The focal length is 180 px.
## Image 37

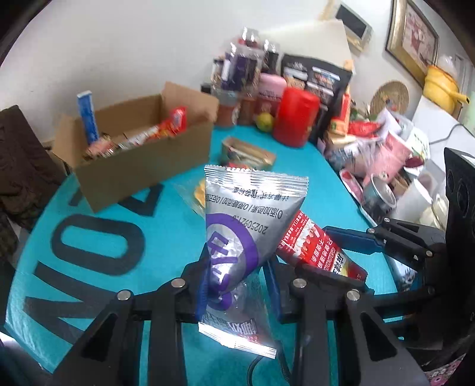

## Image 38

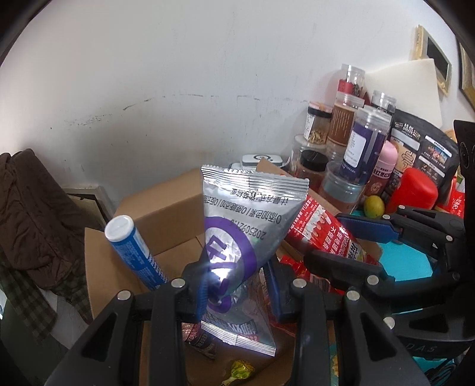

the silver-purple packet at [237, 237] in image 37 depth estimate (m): 0.09
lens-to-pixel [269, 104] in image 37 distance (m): 0.48
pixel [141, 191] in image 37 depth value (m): 0.26
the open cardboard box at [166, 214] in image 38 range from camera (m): 0.24
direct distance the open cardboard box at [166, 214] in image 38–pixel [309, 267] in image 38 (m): 0.20
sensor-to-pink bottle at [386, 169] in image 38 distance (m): 0.30
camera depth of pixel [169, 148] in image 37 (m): 0.25
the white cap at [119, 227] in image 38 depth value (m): 0.13
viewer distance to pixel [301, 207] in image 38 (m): 0.08
